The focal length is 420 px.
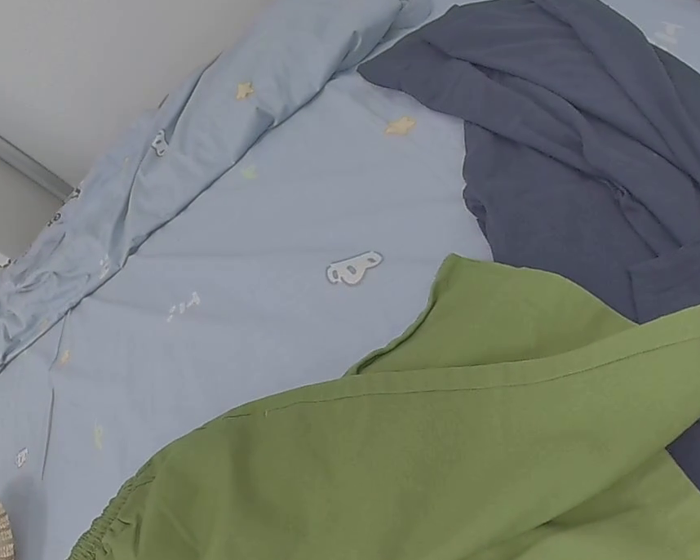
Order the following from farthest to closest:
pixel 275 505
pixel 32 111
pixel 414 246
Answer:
pixel 32 111
pixel 414 246
pixel 275 505

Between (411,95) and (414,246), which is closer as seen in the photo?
(414,246)

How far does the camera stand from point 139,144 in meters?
0.734

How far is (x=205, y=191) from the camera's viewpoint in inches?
25.05

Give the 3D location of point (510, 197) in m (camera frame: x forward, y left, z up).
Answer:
(0.343, -0.127, 0.067)

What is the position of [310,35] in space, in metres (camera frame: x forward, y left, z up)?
(0.616, 0.042, 0.366)

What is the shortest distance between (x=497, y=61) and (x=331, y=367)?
1.210 ft

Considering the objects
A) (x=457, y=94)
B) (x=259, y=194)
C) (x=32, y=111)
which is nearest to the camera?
(x=457, y=94)

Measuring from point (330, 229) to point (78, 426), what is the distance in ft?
1.378

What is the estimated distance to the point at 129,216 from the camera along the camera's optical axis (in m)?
0.652

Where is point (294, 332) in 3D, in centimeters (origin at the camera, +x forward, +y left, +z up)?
(38.5, 5.0, -4.7)

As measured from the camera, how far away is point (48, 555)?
1.158 feet

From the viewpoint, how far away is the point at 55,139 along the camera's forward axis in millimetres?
1406

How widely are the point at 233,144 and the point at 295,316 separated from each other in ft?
1.162

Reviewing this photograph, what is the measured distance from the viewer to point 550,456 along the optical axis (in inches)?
8.07

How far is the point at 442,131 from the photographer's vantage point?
44.7 cm

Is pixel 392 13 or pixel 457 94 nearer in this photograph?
pixel 457 94

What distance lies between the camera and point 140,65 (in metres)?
1.370

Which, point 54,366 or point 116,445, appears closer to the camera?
point 116,445

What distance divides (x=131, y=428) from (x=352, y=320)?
28.3cm

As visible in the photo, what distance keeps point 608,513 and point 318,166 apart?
0.444 metres

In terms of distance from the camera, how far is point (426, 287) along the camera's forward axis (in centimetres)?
34.9

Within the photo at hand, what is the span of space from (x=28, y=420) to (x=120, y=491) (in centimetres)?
37.8
